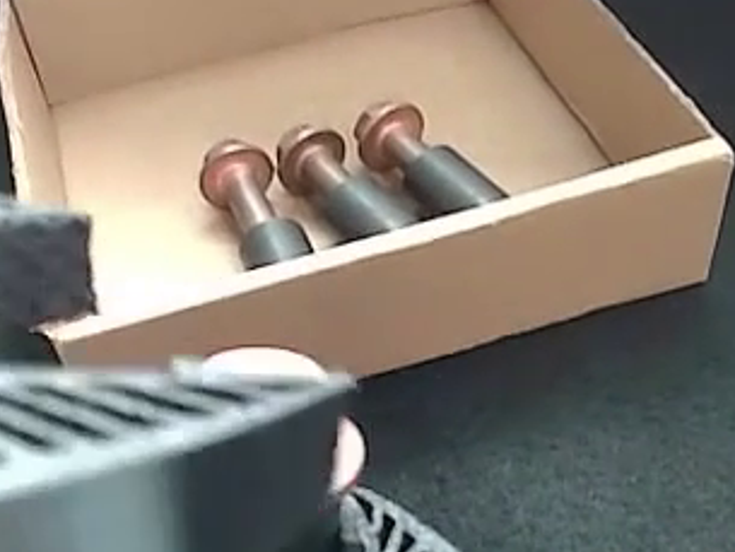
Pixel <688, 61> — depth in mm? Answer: approx. 366mm
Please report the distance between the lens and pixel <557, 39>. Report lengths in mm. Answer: approx. 339mm
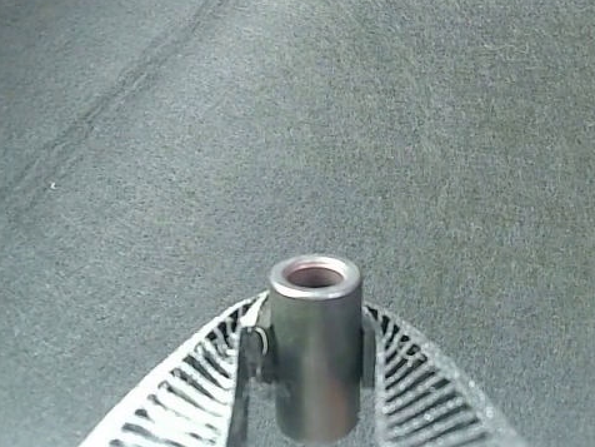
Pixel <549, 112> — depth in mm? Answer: approx. 245mm
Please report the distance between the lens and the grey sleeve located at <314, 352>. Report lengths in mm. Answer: approx. 122mm
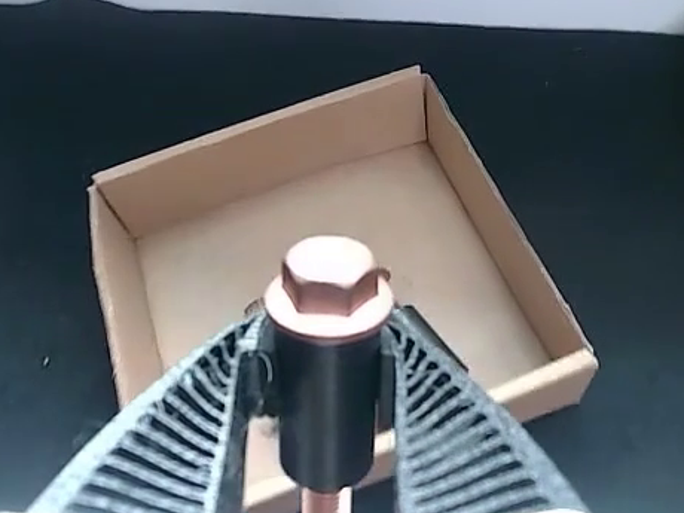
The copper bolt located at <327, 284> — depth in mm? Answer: approx. 116mm
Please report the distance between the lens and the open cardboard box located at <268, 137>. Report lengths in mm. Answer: approx. 318mm
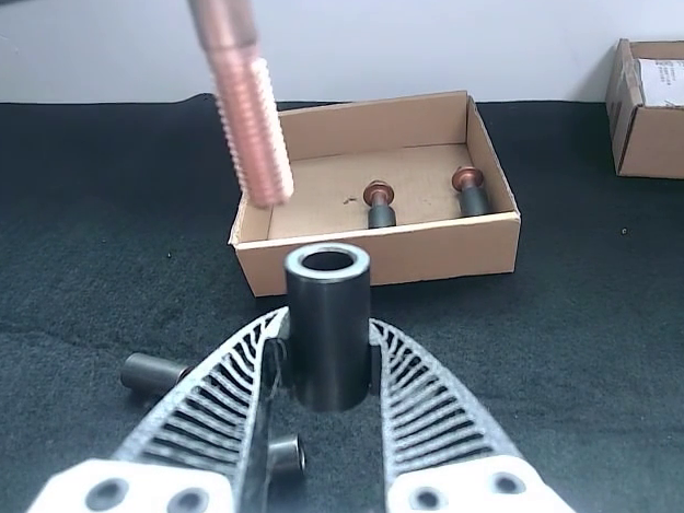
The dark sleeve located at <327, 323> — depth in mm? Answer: approx. 117mm
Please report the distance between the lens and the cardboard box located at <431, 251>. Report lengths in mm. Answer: approx. 278mm
